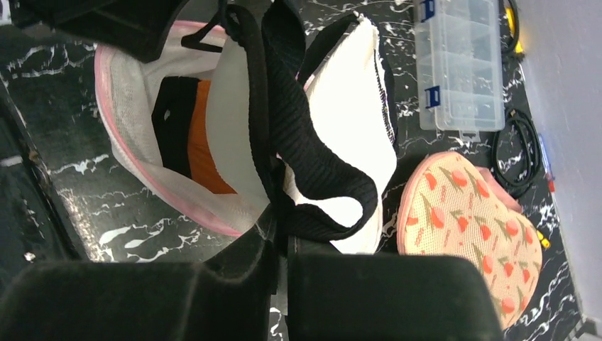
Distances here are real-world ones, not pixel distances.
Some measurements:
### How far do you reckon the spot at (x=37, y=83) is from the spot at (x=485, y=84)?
52 cm

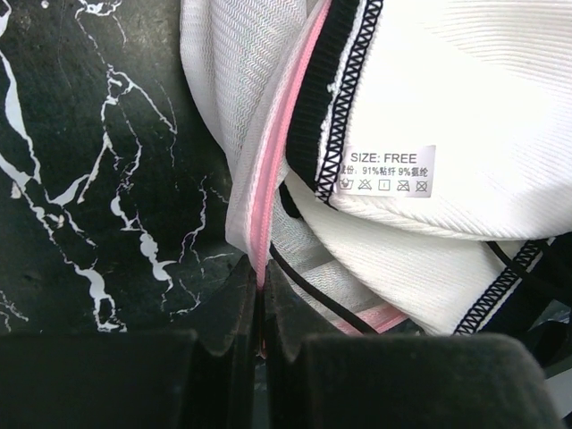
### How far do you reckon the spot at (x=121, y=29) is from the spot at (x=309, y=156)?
12 cm

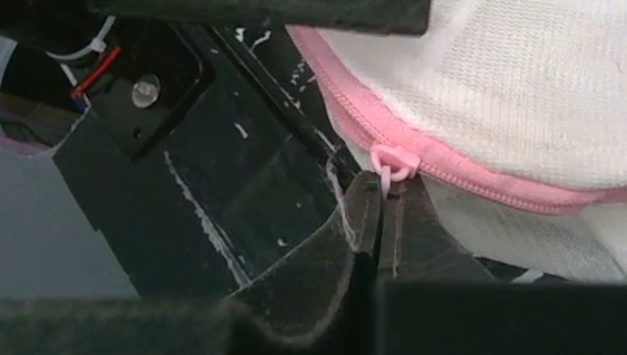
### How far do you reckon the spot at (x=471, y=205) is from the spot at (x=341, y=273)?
7 cm

